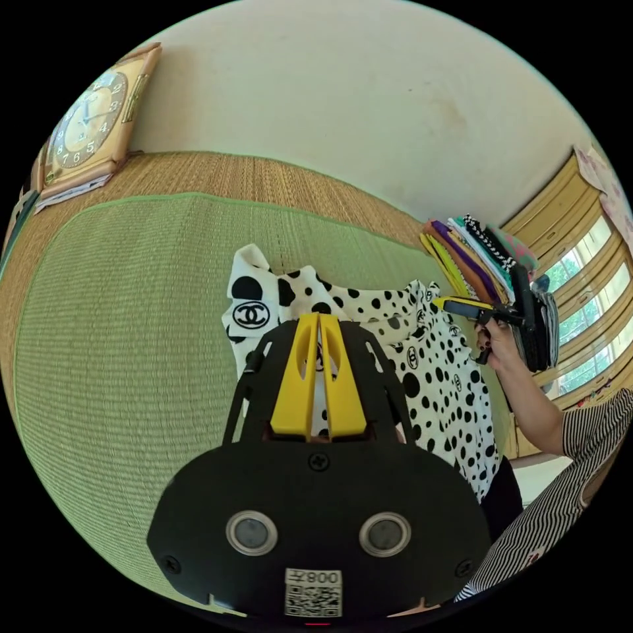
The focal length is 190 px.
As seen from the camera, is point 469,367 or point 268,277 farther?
point 469,367

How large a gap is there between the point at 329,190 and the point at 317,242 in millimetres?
233

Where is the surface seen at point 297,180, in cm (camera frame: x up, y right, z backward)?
(31.9, -4.9, -34.4)

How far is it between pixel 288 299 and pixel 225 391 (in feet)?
0.331

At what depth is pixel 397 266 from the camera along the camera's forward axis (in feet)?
1.182

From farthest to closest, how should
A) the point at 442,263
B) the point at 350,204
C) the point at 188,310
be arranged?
1. the point at 442,263
2. the point at 350,204
3. the point at 188,310

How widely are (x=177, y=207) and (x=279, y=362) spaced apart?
271 millimetres

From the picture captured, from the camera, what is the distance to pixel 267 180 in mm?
298

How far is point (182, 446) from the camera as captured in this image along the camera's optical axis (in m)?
0.102

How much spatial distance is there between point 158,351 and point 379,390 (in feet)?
0.558

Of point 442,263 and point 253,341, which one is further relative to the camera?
point 442,263

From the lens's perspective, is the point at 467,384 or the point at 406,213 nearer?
the point at 467,384

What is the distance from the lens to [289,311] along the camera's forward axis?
0.169 metres

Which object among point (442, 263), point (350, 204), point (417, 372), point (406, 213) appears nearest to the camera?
point (417, 372)

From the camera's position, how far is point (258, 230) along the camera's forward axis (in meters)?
0.230

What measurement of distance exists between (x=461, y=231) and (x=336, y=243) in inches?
19.09

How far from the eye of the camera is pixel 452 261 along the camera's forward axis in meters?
0.503

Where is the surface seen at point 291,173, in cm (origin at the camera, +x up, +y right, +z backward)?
(35.3, -6.4, -35.1)

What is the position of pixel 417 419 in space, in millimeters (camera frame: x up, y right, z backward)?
(-127, 129, -204)

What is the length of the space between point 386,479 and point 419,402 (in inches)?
8.70

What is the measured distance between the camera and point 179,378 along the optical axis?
4.84 inches

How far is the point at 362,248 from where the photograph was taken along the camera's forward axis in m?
0.325

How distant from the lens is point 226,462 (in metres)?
0.044
